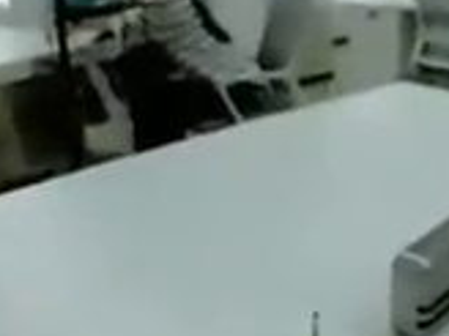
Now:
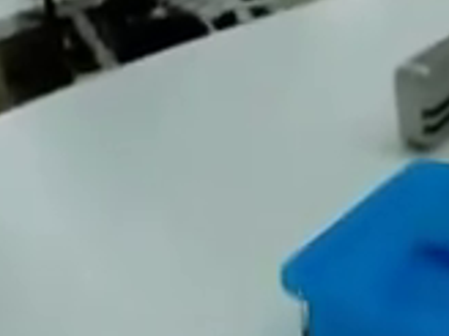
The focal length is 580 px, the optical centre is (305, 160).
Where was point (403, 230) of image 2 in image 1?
out of view
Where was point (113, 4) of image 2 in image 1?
[130, 58]
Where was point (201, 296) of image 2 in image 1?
out of view
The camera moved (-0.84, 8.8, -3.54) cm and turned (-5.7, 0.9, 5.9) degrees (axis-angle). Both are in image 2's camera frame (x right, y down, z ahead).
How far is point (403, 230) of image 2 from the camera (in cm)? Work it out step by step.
Match in image 1: out of view, so can't triangulate
Estimated depth ≈ 30.3 cm
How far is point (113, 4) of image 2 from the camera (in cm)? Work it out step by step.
Match in image 1: (130, 58)
Lens distortion: too large to triangulate
Estimated depth ≈ 225.4 cm
